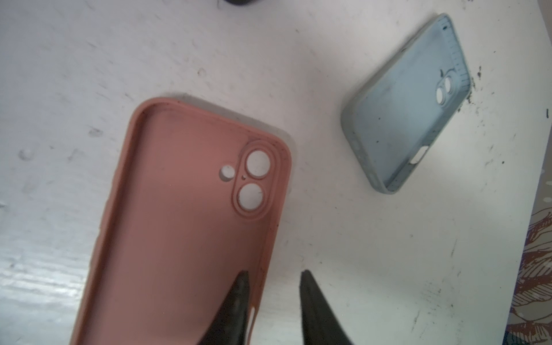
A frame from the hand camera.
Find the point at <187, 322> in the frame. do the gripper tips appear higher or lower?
In the frame, the gripper tips appear higher than the point at <187, 322>.
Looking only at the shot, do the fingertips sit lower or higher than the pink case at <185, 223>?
The fingertips are lower in the shot.
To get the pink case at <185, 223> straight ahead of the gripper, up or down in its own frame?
Move the gripper up.
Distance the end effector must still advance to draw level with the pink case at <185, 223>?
That'd be 0.012 meters.
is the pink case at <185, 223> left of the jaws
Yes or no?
Yes.
